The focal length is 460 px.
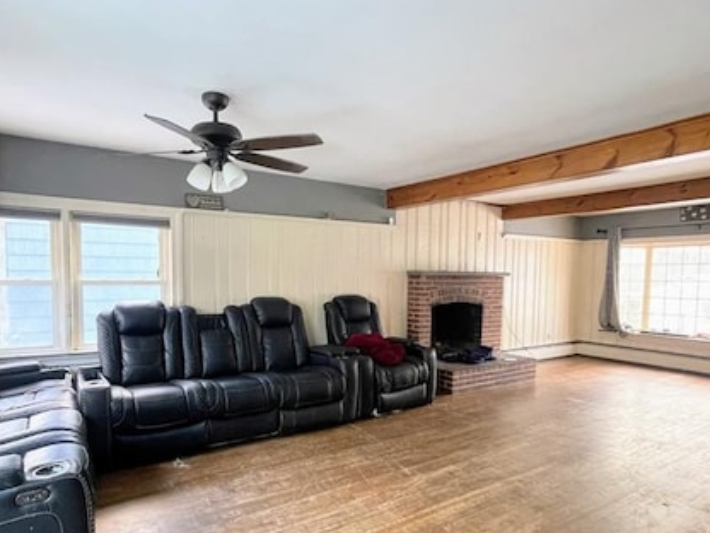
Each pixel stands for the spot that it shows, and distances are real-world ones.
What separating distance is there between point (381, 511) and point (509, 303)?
5266mm

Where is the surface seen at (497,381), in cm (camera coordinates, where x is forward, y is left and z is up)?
(567, -173, -144)

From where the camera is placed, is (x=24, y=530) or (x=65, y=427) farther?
(x=65, y=427)

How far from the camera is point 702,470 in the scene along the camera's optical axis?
3.27 m

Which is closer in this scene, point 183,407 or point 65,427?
point 65,427

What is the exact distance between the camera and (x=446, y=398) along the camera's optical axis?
5068mm

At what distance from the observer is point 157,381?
11.8ft

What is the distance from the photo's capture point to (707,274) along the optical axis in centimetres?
682

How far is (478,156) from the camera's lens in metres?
4.30

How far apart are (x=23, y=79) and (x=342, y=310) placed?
11.5 ft

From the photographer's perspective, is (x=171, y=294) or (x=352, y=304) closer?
(x=171, y=294)

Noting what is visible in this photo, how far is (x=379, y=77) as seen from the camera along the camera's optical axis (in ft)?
8.56

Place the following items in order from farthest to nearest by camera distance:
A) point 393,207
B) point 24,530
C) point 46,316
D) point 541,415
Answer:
point 393,207
point 541,415
point 46,316
point 24,530

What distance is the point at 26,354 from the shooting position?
12.0 ft

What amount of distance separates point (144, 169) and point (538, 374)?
5.58 metres

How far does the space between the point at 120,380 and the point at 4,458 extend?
1.96 meters

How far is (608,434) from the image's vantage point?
3.98 metres

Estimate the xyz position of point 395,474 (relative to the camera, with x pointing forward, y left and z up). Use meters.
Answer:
(3.04, -0.26, -1.42)

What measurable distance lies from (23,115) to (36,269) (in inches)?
51.0

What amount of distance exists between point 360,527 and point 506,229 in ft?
18.7

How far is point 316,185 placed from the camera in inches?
210

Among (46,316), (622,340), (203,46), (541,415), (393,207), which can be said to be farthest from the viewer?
(622,340)

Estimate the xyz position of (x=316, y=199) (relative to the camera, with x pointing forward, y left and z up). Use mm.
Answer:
(5338, 466, 747)
